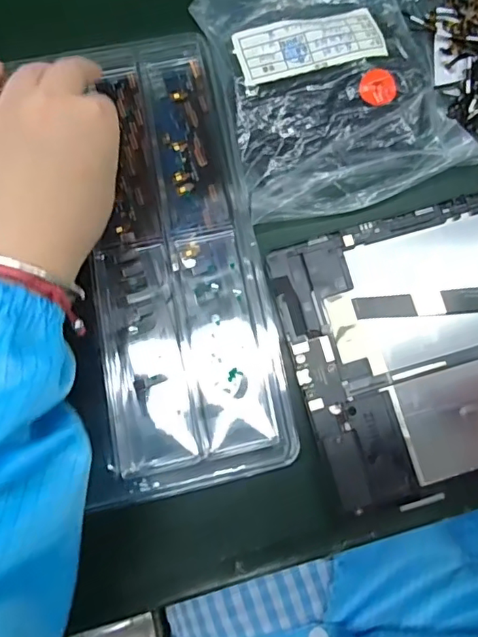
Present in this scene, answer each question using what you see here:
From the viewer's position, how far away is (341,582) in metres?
0.404

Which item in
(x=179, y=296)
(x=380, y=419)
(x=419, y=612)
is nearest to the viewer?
(x=380, y=419)

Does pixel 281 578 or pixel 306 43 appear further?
pixel 281 578

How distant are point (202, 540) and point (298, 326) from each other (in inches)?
5.13

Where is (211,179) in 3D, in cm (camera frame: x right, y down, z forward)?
(-1.7, -8.8, 32.1)

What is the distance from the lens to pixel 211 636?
412 mm

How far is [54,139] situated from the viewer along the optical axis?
0.248 meters

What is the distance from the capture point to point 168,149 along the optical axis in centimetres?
32.5

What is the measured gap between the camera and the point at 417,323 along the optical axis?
282 millimetres

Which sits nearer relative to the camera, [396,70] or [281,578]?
[396,70]

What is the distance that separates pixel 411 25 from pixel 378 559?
0.389 m

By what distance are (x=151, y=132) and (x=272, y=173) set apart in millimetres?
82

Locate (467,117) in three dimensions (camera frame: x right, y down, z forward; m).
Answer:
(0.151, -0.133, 0.317)

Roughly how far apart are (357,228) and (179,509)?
0.190m

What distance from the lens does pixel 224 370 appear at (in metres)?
0.295

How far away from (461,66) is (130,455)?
32.2 centimetres

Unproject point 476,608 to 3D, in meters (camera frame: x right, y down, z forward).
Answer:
(0.166, 0.200, 0.370)

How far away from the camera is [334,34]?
31.4 centimetres

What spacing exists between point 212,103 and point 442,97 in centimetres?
15.4

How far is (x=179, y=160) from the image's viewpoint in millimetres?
325

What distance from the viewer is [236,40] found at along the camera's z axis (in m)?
0.313

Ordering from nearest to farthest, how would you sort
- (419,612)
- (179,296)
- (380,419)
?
(380,419) → (179,296) → (419,612)

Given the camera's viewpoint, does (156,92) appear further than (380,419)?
Yes
